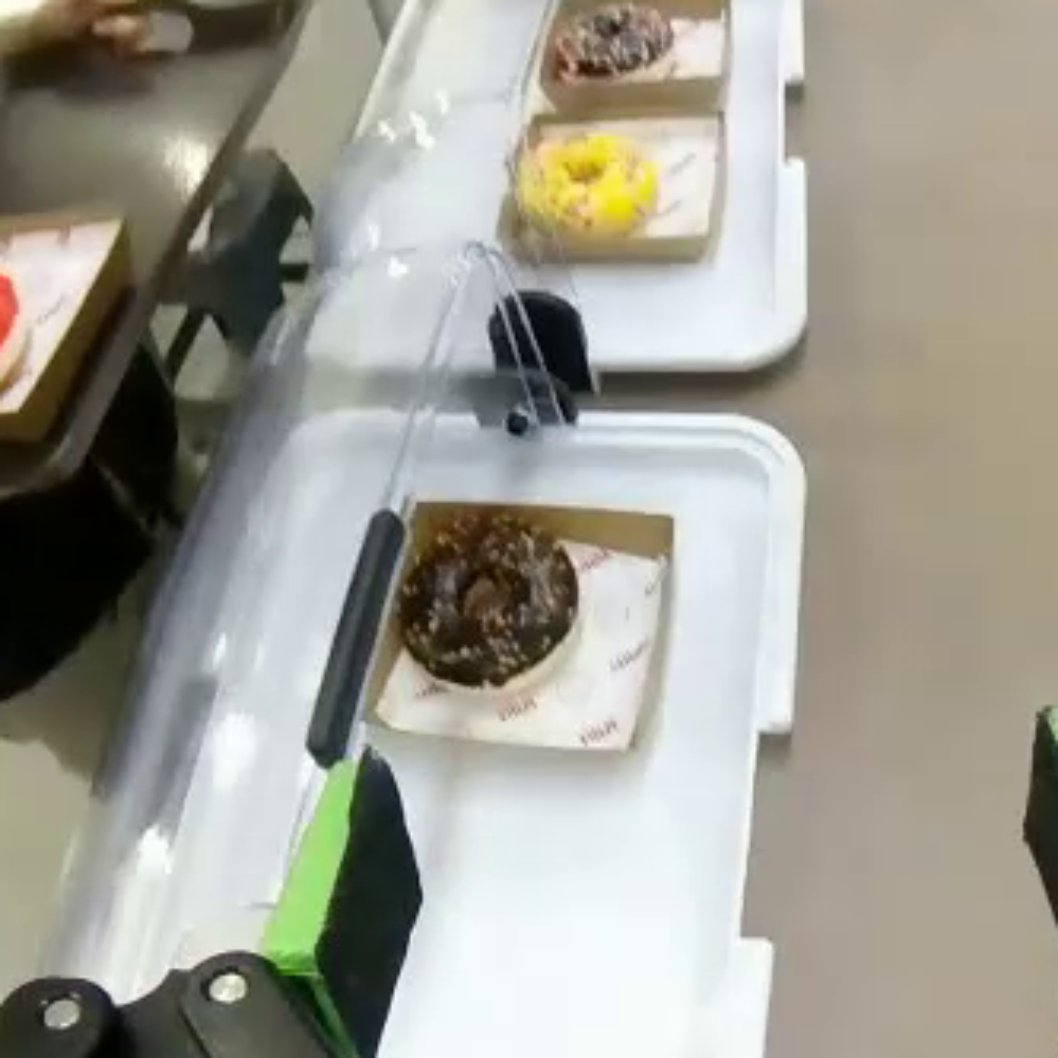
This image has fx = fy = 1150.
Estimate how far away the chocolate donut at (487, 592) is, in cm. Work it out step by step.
Physical size ≈ 8.9 cm
Edges: (448, 682), (526, 526)
Size in pixels = √((526 - 448)² + (682 - 526)²) = 174 px
Depth = focal length × physical size / size in pixels = 1150 × 8.9 / 174 = 58.8 cm
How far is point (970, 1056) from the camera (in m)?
0.428
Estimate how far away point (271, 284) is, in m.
1.747
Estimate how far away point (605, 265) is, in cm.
73.1
